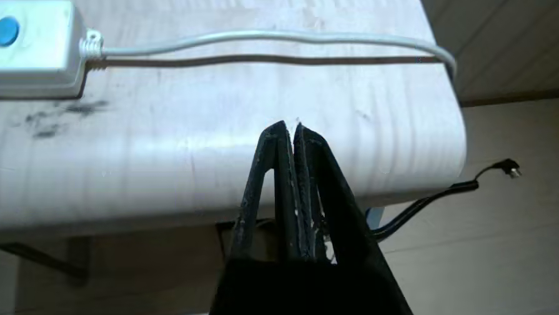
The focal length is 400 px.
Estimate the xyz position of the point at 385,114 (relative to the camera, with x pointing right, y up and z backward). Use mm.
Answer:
(68, 28, -264)

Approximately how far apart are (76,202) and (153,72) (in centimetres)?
9.1

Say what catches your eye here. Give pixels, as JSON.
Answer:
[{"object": "black cable", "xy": [442, 195]}]

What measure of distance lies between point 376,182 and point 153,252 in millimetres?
812

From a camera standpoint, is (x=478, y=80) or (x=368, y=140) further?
(x=478, y=80)

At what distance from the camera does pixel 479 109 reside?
122.3cm

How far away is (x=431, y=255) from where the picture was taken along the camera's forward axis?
1.05 meters

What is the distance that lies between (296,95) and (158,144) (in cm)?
9.2

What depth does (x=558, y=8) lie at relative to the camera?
2.819 ft

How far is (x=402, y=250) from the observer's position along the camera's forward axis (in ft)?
3.42

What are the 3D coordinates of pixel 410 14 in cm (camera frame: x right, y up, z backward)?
(9.4, 10.4, -29.5)

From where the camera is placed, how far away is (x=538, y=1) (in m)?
0.82

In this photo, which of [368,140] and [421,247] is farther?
[421,247]

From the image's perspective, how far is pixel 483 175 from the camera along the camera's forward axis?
45.13 inches

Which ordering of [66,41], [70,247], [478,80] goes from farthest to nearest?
[478,80]
[70,247]
[66,41]

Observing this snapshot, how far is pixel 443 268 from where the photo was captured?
1038 millimetres

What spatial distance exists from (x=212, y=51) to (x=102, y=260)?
2.747 feet

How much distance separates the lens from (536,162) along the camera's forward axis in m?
1.19
